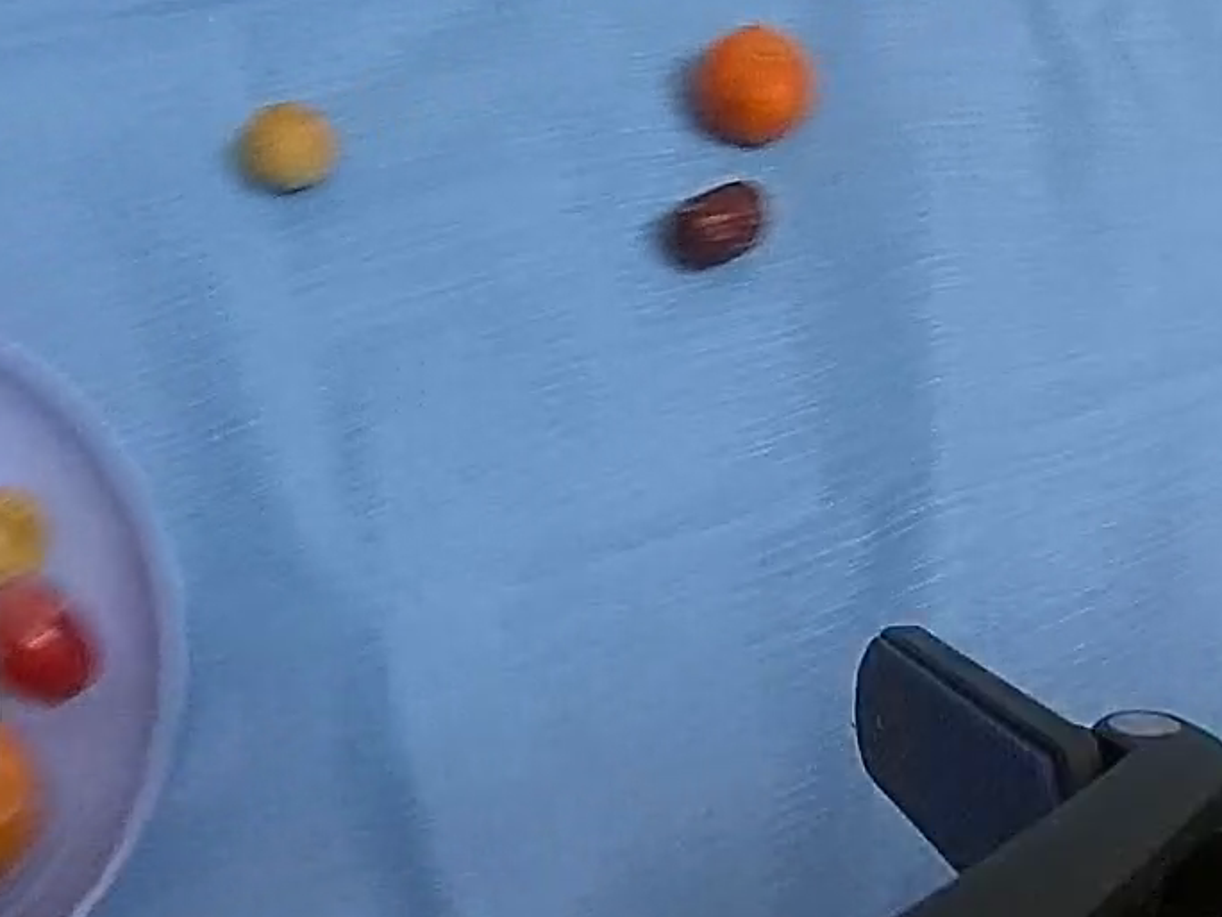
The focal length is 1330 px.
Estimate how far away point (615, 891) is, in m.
0.299
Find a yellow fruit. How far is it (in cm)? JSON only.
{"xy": [283, 151], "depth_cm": 39.6}
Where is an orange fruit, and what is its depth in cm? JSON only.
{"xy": [753, 83], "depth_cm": 40.2}
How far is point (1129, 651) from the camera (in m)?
0.330
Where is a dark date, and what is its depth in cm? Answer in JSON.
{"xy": [717, 226], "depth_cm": 38.3}
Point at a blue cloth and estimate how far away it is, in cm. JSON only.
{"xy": [1012, 374], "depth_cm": 37.3}
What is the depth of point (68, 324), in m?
0.379
